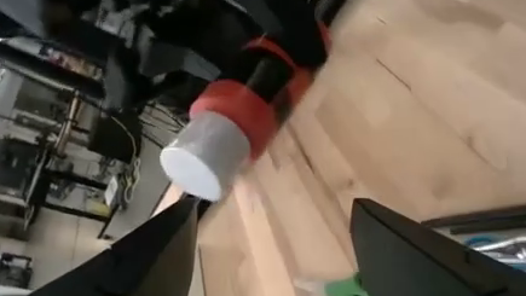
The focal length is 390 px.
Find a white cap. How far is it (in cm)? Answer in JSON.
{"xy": [206, 154], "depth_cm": 13.0}
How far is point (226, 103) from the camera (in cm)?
14.2
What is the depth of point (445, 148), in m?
0.310
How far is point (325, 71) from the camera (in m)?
0.488
